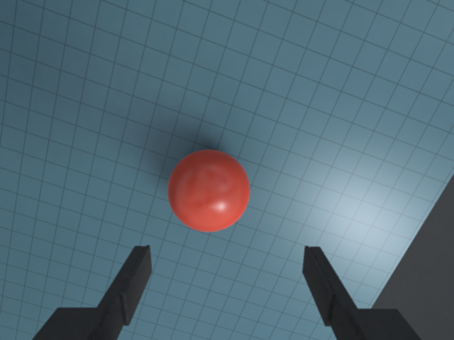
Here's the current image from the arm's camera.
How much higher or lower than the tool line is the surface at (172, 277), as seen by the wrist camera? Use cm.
down 8.1 cm
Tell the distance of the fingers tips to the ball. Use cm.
4.1 cm
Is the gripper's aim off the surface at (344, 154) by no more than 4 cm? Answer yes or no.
no
